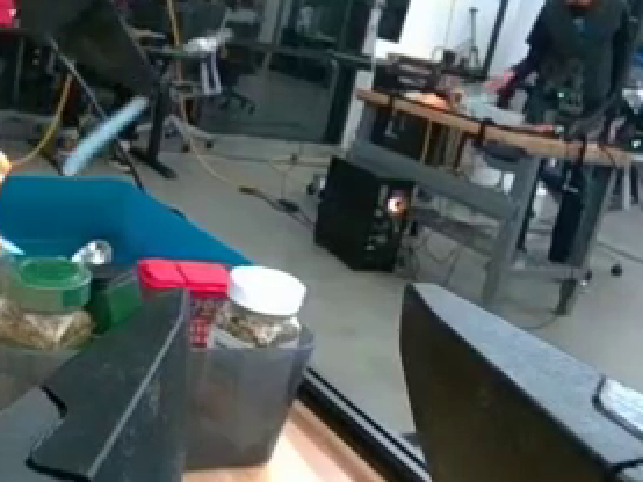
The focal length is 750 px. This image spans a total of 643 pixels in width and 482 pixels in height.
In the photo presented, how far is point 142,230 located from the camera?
74.5 centimetres

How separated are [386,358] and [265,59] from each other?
10.181ft

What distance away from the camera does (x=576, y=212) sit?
3.613m

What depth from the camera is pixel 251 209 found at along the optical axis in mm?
4375

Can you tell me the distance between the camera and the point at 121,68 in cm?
50.2

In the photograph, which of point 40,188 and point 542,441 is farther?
point 40,188

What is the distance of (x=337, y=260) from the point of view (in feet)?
12.569

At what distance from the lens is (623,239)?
5354 mm

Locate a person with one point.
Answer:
[574,45]

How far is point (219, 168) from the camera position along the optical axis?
509.5cm

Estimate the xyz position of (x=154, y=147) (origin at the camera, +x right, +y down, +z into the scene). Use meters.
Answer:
(-1.078, -0.604, 4.719)

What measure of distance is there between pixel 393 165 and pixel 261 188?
4.502 feet

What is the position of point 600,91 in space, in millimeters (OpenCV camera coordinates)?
(1203, -659, 3390)

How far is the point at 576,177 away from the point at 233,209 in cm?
182.3

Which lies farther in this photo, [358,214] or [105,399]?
[358,214]

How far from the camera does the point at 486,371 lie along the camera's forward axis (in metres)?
0.082

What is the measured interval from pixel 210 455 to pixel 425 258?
3.480m

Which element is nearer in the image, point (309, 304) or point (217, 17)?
point (309, 304)
